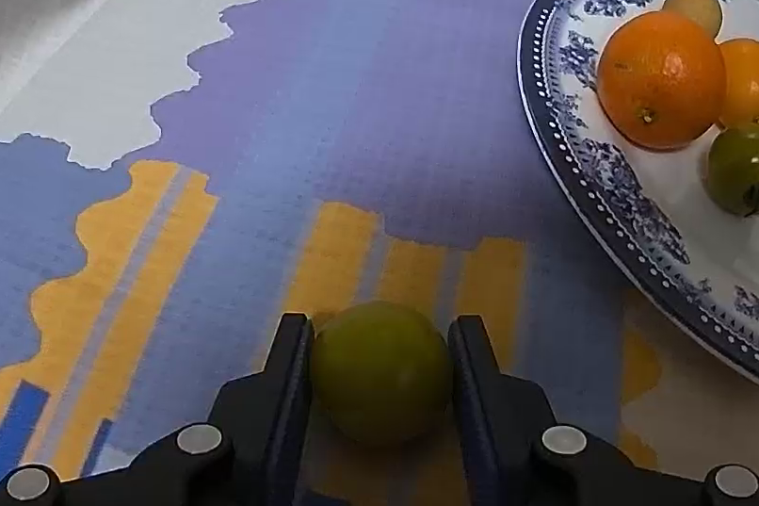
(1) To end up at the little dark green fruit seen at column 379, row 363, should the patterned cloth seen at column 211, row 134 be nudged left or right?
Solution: right
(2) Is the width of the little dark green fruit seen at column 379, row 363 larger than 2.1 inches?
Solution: No
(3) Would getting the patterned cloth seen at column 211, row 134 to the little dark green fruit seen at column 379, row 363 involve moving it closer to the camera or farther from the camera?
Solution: closer
